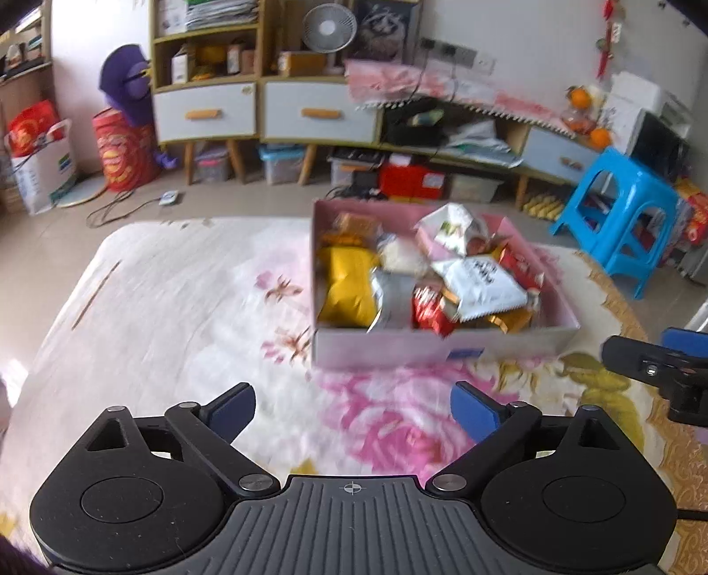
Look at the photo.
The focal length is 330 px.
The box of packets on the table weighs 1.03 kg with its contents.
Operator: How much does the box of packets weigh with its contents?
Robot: 1.03 kg
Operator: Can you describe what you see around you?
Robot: I see a room with a table in front of me, covered in a floral cloth, with a pink box of wrapped packets on it. Behind it are wooden furniture with pale drawers, a small fan on top, and storage containers underneath. A blue plastic stool stands to the right.
Operator: As seen in the photo, which lies farther from the camera: the pink box located at [443, 347] or the point at [498, 439]? Tell me briefly.
Robot: I'd go with the pink box located at [443, 347].
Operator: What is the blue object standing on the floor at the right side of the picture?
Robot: It is a blue plastic stool.
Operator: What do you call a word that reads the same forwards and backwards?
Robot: A palindrome
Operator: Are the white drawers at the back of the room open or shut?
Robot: They are shut.
